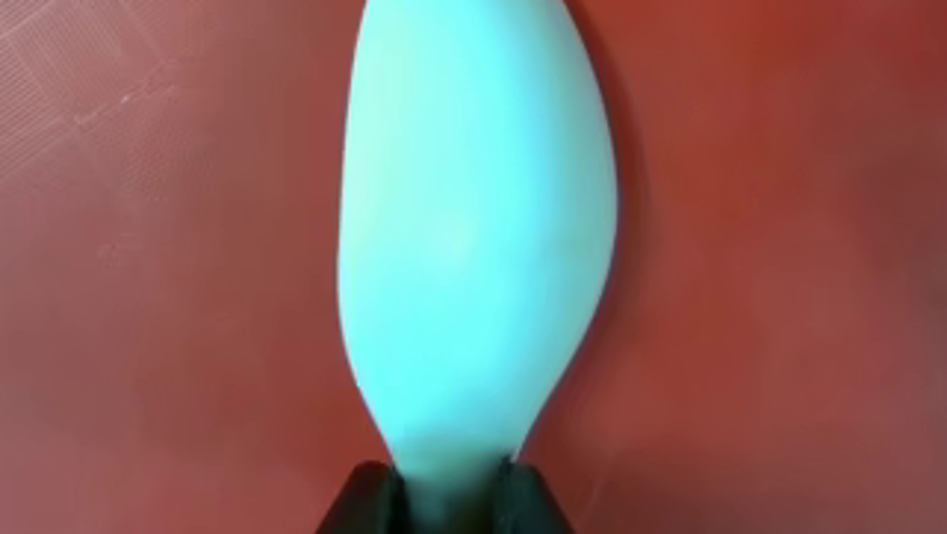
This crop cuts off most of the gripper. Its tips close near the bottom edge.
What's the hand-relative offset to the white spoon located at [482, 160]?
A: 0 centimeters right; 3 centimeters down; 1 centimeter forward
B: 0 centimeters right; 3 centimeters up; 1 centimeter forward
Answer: B
